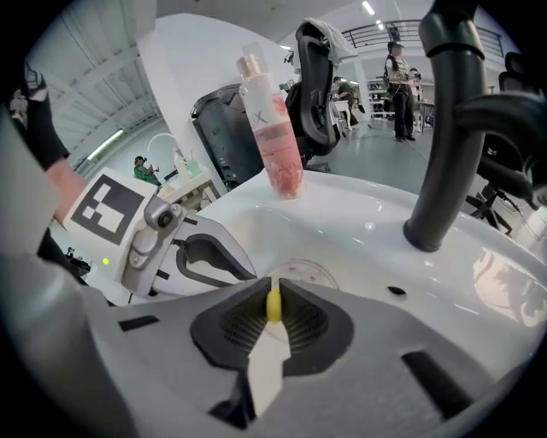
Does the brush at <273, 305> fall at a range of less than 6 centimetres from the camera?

no

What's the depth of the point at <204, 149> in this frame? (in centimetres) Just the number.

124.6

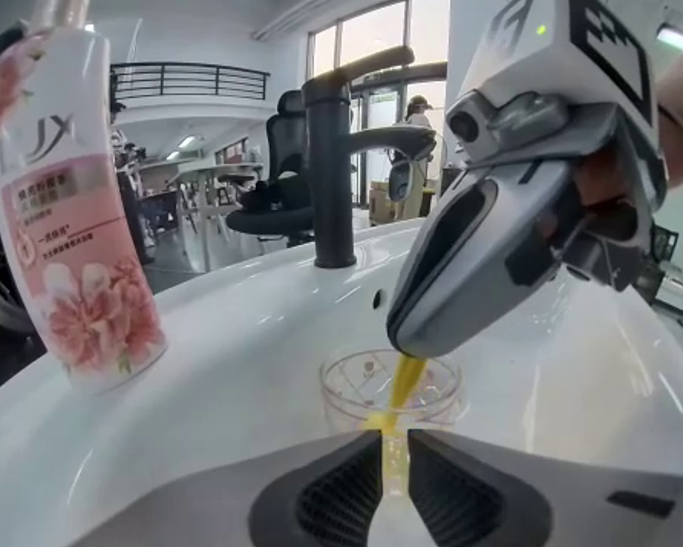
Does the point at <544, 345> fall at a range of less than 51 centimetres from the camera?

yes

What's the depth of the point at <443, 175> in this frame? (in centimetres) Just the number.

258.4

